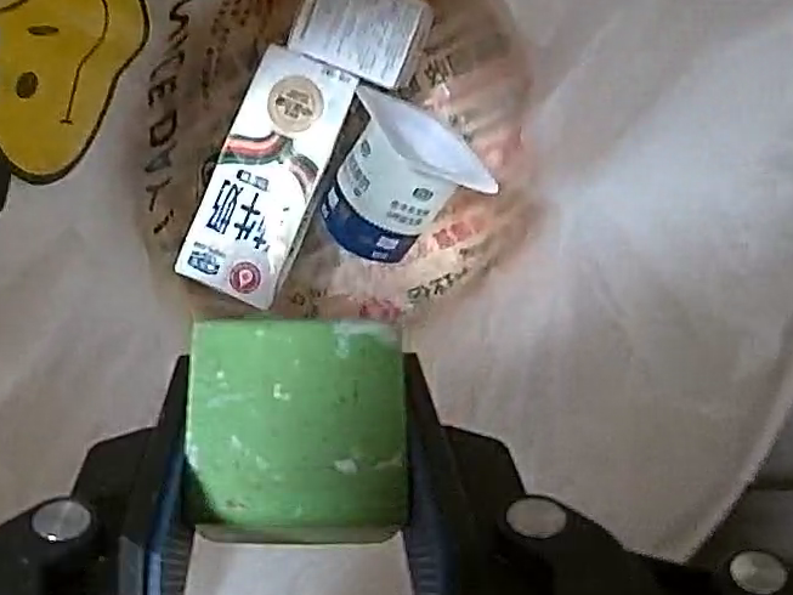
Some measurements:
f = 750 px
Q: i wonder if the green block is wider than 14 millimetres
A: yes
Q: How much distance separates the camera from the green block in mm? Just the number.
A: 96
